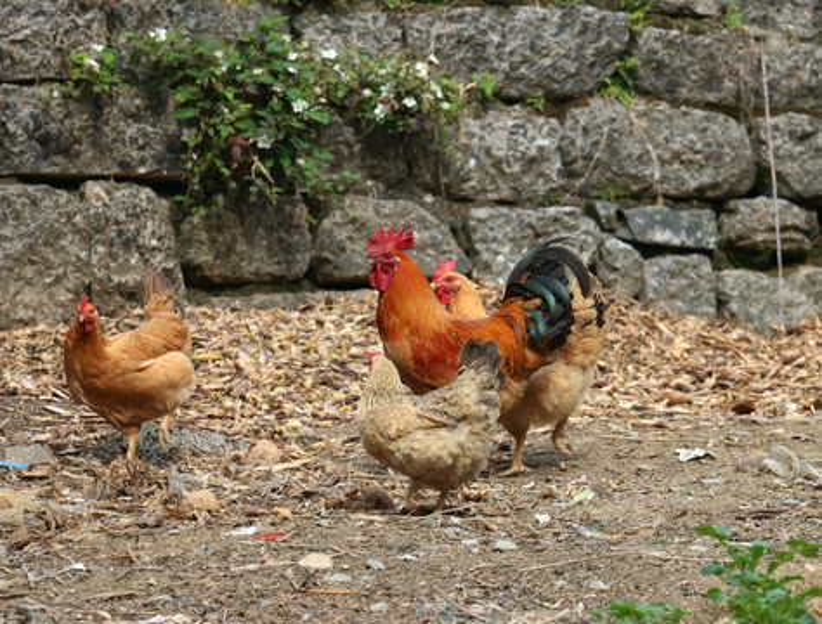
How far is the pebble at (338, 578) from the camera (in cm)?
713.3
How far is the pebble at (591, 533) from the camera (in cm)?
849.2
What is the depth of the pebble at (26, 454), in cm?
1064.8
